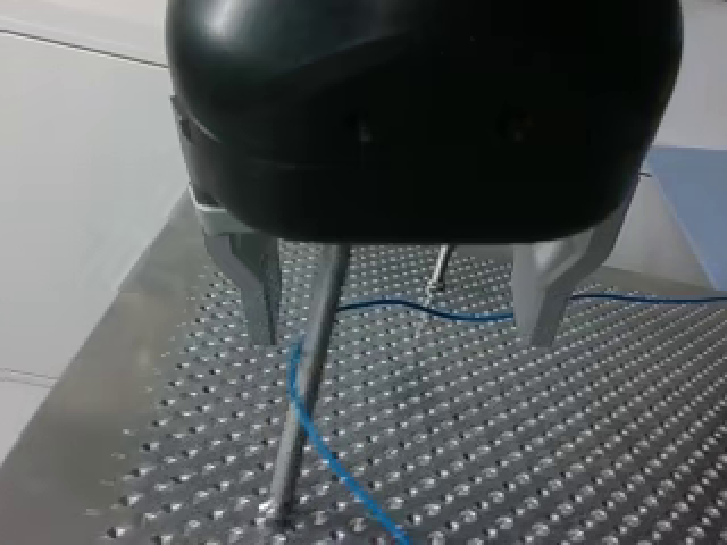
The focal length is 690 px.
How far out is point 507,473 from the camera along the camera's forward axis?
40.8 centimetres

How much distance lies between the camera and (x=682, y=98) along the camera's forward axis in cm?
125.6

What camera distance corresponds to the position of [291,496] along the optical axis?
32.8cm

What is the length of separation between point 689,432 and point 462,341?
174 mm

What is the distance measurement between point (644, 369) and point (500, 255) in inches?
8.69

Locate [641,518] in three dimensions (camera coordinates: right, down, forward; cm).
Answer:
(16.0, 14.2, 39.9)

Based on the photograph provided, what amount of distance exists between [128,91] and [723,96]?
1035 millimetres

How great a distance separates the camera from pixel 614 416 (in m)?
0.498

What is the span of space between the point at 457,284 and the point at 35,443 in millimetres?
411

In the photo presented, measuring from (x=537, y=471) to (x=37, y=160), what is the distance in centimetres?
108.3

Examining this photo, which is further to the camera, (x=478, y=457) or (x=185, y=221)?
(x=185, y=221)

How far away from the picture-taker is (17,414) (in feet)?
4.343

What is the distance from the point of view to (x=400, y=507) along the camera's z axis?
0.360 metres

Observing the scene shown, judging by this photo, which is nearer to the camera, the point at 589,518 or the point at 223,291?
the point at 589,518

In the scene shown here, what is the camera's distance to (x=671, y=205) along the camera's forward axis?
3.659 ft

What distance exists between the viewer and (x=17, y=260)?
4.226ft

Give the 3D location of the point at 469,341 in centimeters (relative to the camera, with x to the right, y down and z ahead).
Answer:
(8.4, 5.5, 55.1)

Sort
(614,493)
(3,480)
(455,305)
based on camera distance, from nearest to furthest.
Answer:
(3,480) < (614,493) < (455,305)

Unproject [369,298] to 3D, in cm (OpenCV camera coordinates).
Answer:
(0.5, 2.2, 58.3)

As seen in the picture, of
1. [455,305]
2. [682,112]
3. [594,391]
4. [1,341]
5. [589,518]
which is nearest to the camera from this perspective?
[589,518]

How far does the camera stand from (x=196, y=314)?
49.0 centimetres

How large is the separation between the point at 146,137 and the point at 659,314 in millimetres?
872

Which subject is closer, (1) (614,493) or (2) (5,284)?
(1) (614,493)
